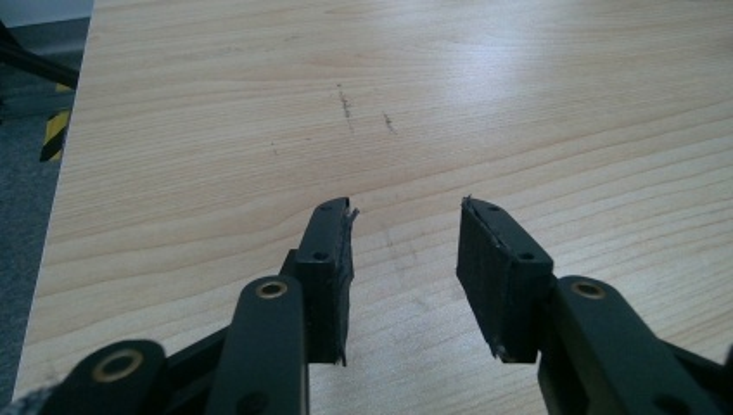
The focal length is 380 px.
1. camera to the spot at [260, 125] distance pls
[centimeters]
~20.6cm
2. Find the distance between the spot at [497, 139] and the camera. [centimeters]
~20.3cm
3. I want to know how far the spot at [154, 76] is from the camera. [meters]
~0.228m
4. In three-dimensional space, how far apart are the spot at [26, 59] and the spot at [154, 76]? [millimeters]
~1149mm
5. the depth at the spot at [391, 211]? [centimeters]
~17.6cm
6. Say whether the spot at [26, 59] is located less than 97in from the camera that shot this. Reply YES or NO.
YES
